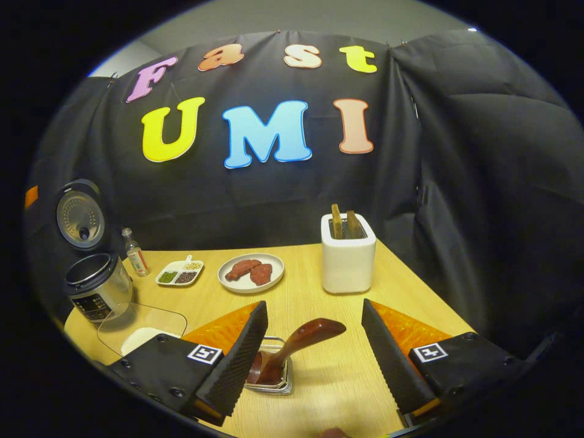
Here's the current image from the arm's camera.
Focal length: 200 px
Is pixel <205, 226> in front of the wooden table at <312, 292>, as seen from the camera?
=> No
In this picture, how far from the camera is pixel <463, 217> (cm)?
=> Roughly 53.8cm
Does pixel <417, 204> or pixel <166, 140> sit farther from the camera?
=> Pixel <417, 204>
